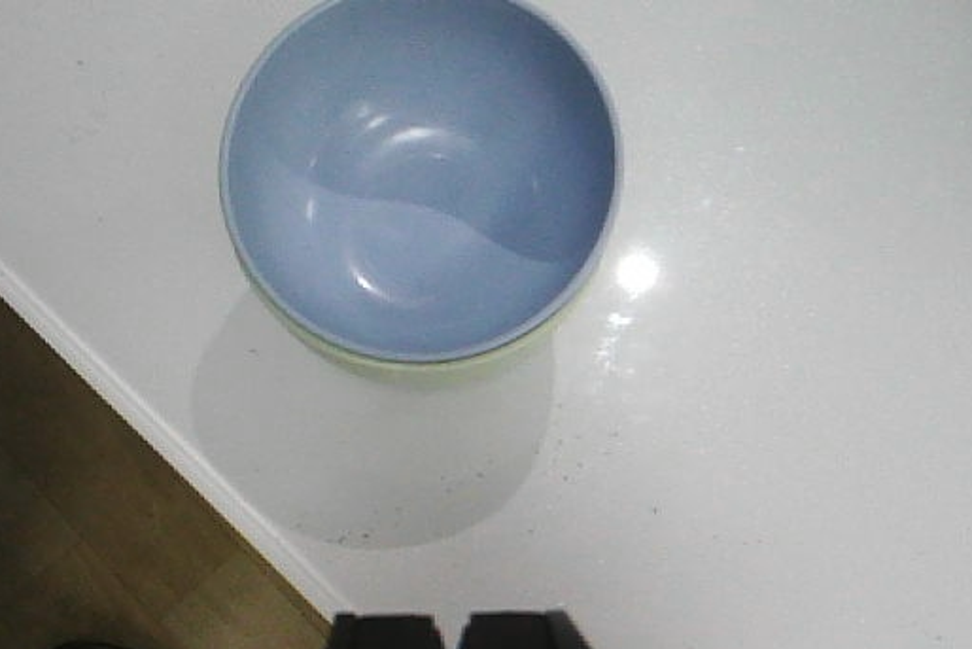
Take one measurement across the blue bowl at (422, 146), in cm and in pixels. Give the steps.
Physical size: about 13.3 cm
Edge pixels: (222, 181), (615, 181)
Apparent size = 615 - 222 = 393 px
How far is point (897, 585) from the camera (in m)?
0.34
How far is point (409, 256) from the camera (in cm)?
36.4
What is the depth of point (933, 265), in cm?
38.2
